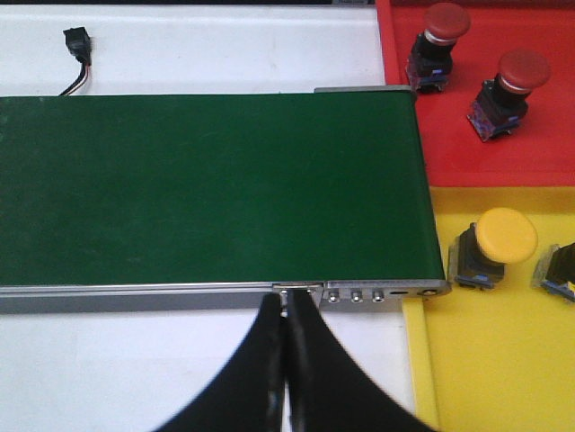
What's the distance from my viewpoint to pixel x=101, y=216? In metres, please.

about 0.296 metres

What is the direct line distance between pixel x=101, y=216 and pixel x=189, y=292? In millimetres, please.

about 79 millimetres

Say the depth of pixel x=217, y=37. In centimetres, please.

about 45.5 centimetres

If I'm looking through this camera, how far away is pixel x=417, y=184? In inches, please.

about 12.1 inches

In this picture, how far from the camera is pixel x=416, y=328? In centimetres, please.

about 30.5 centimetres

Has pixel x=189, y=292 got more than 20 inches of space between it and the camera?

no

